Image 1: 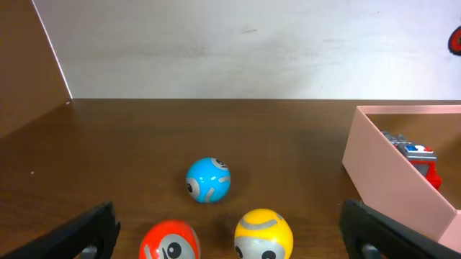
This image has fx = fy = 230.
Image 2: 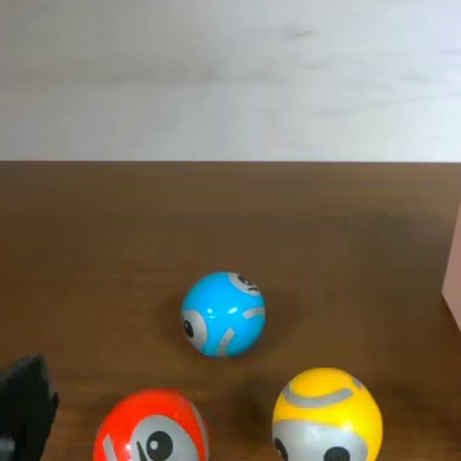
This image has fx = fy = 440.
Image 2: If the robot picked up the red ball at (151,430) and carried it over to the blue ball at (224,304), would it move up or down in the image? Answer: Up
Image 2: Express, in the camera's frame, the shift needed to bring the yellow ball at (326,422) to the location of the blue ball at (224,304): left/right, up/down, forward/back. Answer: Left by 5.7 centimeters; up by 4.2 centimeters; forward by 8.0 centimeters
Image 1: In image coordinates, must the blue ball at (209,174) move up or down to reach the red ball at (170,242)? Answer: Down
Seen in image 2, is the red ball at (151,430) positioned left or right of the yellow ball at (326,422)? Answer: Left
